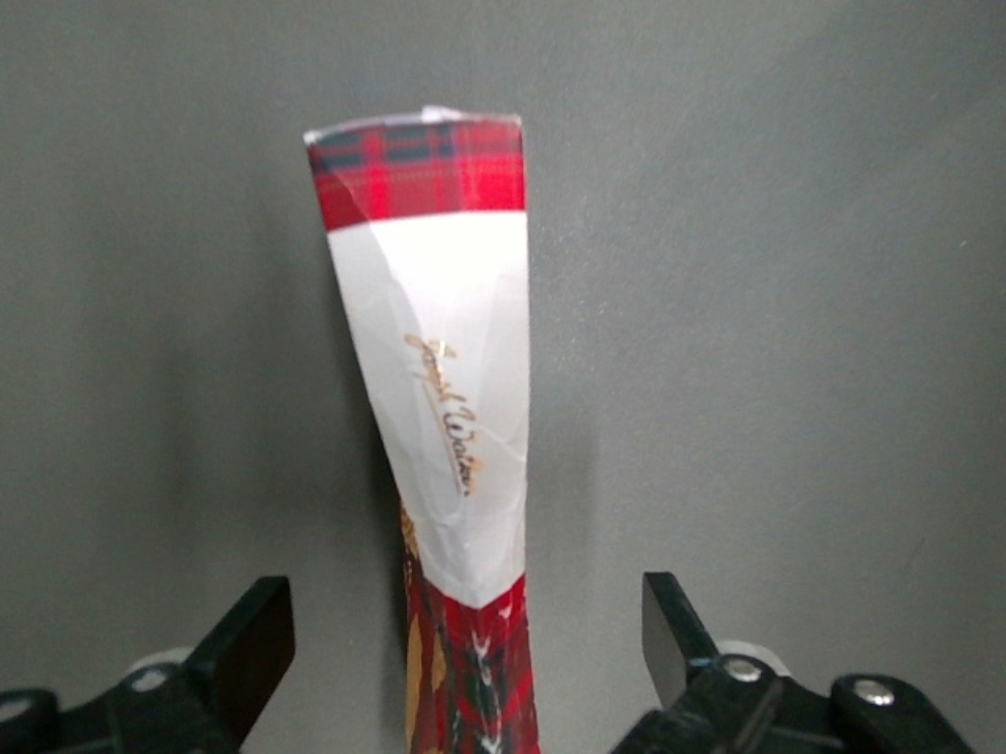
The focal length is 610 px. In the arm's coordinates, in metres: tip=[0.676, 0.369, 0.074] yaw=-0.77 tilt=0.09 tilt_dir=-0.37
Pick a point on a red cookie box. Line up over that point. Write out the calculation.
Red cookie box: at (440, 362)
Where the gripper would land: (462, 580)
Error right in the image ≈ -0.003 m
Error up in the image ≈ 0.062 m
Image right, in the arm's axes = (cos(yaw), sin(yaw)) = (cos(-0.77), sin(-0.77)) = (0.718, -0.696)
Image up, in the arm's axes = (-sin(yaw), cos(yaw)) = (0.696, 0.718)
Move = error right × image right + error up × image up = -0.003 × (0.718, -0.696) + 0.062 × (0.696, 0.718) = (0.041, 0.047) m
Target = tip + move = (0.676, 0.369) + (0.041, 0.047) = (0.717, 0.416) m
Length of the move = √(0.041² + 0.047²) = 0.062 m
Lined up before the move (within 0.02 m)? 0.062 ≥ 0.02, so no
